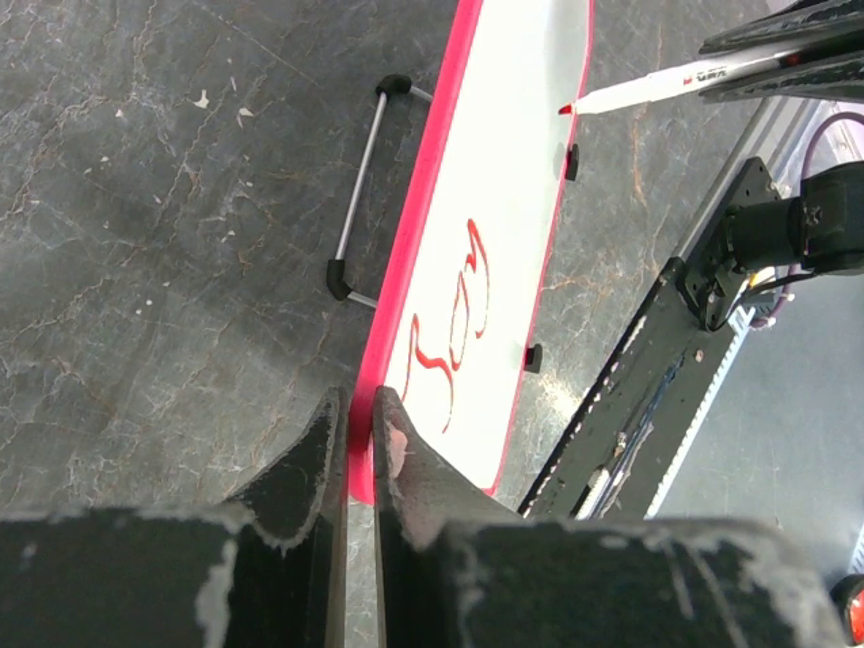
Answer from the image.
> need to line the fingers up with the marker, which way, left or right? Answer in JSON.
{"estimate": "right"}
